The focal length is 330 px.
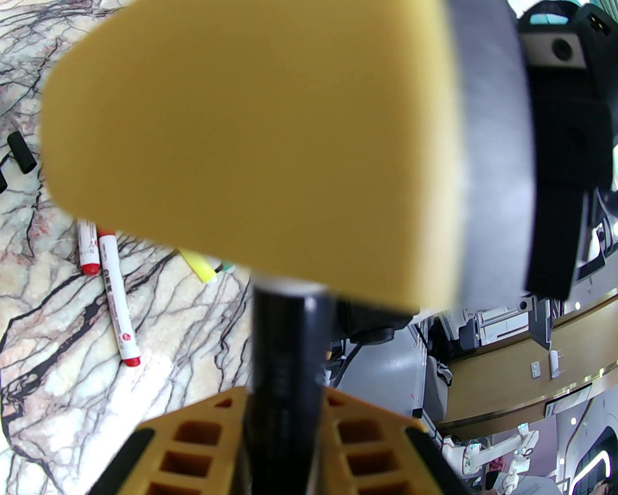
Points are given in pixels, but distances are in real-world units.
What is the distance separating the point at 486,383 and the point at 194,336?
3242 millimetres

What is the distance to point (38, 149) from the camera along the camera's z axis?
20.7 cm

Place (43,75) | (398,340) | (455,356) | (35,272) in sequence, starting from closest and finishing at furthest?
(35,272)
(43,75)
(398,340)
(455,356)

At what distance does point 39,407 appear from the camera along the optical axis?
0.482 feet

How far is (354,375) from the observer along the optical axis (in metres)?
0.48

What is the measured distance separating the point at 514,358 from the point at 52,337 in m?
3.50

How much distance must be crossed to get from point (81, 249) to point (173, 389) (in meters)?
0.14

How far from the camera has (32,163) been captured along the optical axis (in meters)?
0.19

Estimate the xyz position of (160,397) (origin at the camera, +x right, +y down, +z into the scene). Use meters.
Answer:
(-0.102, 0.134, 0.232)

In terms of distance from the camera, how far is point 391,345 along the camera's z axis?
0.64 m

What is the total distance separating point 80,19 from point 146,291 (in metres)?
0.35

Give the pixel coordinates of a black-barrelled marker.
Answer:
(285, 368)

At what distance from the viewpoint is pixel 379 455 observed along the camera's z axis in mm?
56

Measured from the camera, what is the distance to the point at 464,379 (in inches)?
101.67

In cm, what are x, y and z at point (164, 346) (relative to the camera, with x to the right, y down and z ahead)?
(-10.1, 9.4, 25.6)

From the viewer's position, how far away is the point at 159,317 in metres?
0.26

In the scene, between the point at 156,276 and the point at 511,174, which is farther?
the point at 156,276

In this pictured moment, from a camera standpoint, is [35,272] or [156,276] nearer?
[35,272]
